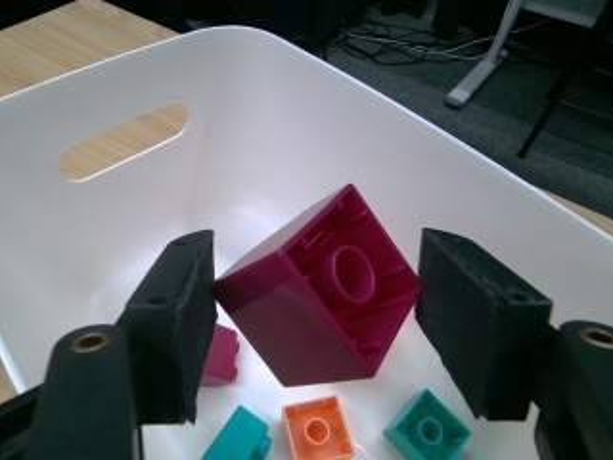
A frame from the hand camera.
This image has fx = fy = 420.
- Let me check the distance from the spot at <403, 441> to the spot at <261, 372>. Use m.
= 0.090
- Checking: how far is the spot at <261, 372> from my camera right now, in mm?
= 257
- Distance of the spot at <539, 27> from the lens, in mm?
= 1840
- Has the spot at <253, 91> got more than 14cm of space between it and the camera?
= yes
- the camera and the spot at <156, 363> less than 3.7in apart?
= yes
